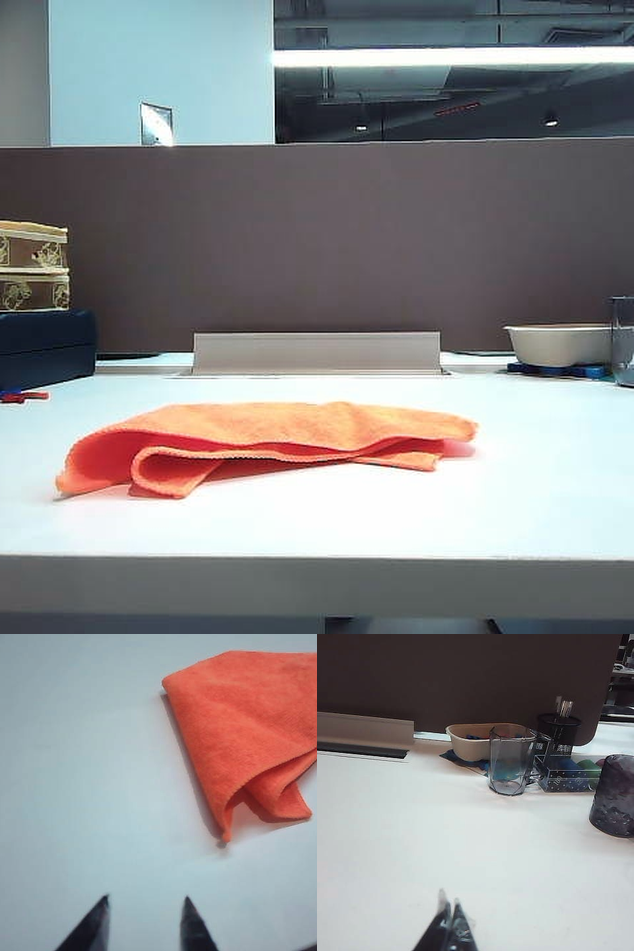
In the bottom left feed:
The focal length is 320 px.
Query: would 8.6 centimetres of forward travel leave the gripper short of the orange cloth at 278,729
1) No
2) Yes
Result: 2
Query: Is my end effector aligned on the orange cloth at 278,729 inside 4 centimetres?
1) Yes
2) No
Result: 2
